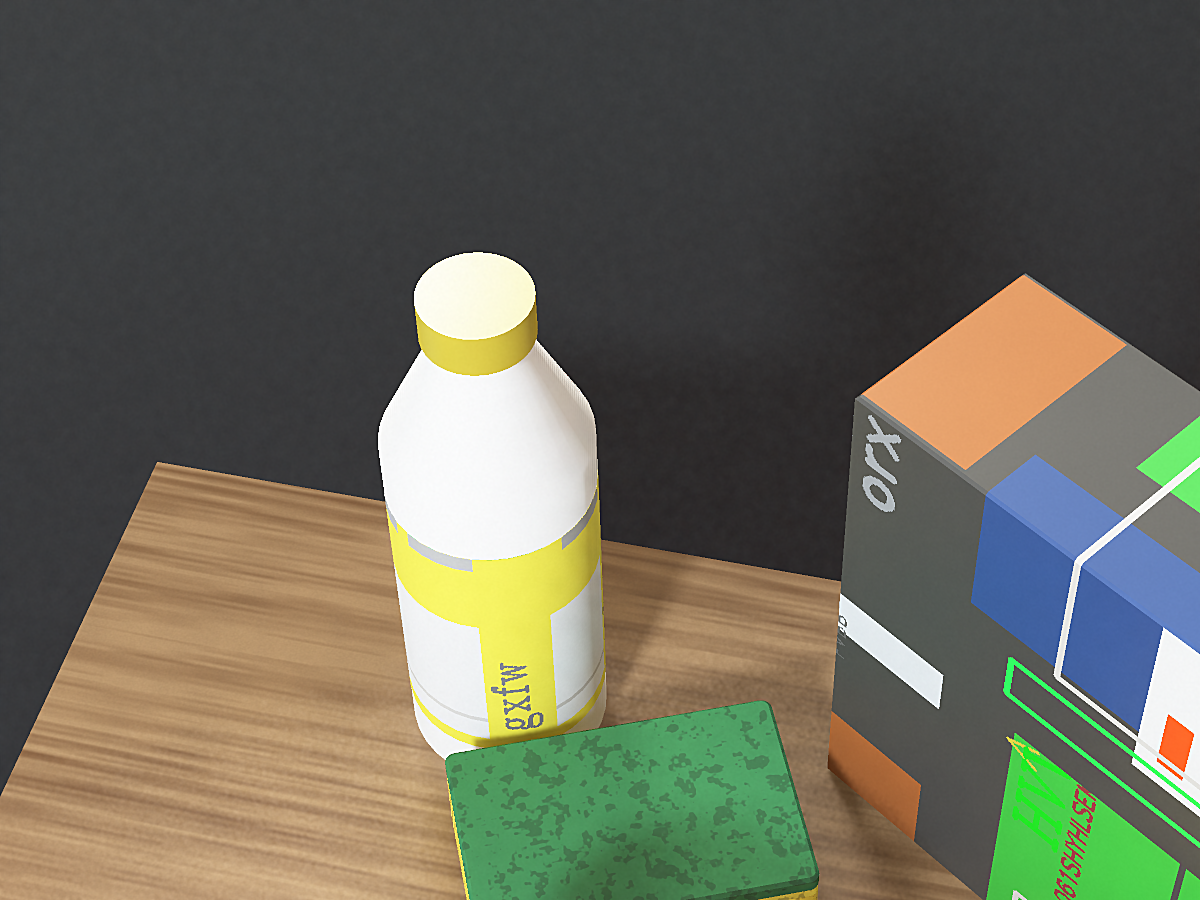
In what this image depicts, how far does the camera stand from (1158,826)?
2.024ft

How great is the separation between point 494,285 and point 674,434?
524 mm

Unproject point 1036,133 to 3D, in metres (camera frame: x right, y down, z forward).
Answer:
(0.181, -0.131, 1.060)

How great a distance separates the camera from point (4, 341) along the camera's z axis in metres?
1.01

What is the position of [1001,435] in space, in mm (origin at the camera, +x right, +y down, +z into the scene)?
(96, -3, 607)

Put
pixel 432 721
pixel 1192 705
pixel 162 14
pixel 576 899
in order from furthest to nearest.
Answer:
1. pixel 162 14
2. pixel 432 721
3. pixel 576 899
4. pixel 1192 705

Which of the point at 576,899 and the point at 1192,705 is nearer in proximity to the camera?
the point at 1192,705

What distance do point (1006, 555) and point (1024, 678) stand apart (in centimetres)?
4.0

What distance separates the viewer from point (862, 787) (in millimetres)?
727

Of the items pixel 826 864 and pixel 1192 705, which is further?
pixel 826 864

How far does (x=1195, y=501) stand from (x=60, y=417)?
0.59 m

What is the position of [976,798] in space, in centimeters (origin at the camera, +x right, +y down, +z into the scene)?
(10.0, 9.3, 67.9)

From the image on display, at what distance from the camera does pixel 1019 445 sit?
0.60 metres

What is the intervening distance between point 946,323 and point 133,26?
0.40m

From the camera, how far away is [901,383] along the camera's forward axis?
619mm

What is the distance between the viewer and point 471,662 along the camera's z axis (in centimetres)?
69.8

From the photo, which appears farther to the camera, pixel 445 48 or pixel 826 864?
pixel 445 48

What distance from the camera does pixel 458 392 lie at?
63.6cm

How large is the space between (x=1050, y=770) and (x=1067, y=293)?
52.9cm

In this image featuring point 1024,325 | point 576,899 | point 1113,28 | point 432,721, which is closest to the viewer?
point 1024,325

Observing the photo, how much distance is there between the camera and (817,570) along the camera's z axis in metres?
1.25

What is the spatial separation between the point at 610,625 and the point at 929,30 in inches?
13.42

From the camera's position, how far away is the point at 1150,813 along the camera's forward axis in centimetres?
61.7
